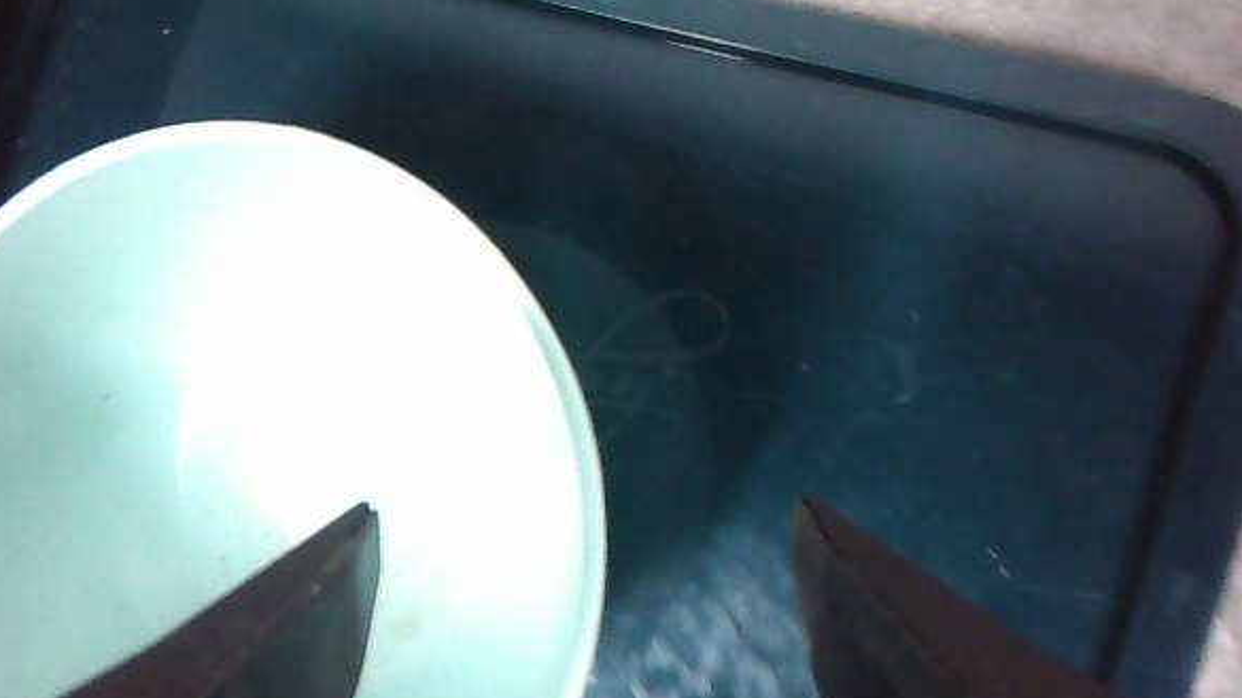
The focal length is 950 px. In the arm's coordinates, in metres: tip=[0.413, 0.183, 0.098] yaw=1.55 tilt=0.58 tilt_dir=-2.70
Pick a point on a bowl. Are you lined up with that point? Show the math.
Bowl: pixel (228, 332)
Going straight down, the gripper lands at: (596, 530)
Gap right in the image ~ -0.083 m
Gap up in the image ~ 0.032 m
Image right, in the arm's axes = (cos(yaw), sin(yaw)) = (cos(1.55), sin(1.55)) = (0.021, 1.000)
Image up, in the arm's axes = (-sin(yaw), cos(yaw)) = (-1.000, 0.021)
Move = gap right * image right + gap up * image up = -0.083 * (0.021, 1.000) + 0.032 * (-1.000, 0.021) = (-0.034, -0.082) m
Goal = tip + move = (0.413, 0.183) + (-0.034, -0.082) = (0.379, 0.101) m
Length of the move = sqrt((-0.034)**2 + (-0.082)**2) = 0.089 m
Lined up (within 0.02 m)? 0.089 >= 0.02, so no
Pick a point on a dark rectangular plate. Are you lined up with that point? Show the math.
Dark rectangular plate: pixel (911, 278)
Going straight down, the gripper lands at: (596, 530)
Gap right in the image ~ 0.044 m
Gap up in the image ~ 0.042 m
Image right, in the arm's axes = (cos(yaw), sin(yaw)) = (cos(1.55), sin(1.55)) = (0.021, 1.000)
Image up, in the arm's axes = (-sin(yaw), cos(yaw)) = (-1.000, 0.021)
Move = gap right * image right + gap up * image up = 0.044 * (0.021, 1.000) + 0.042 * (-1.000, 0.021) = (-0.041, 0.045) m
Goal = tip + move = (0.413, 0.183) + (-0.041, 0.045) = (0.372, 0.228) m
Length of the move = sqrt((-0.041)**2 + 0.045**2) = 0.061 m
Lined up (within 0.02 m)? 0.061 >= 0.02, so no
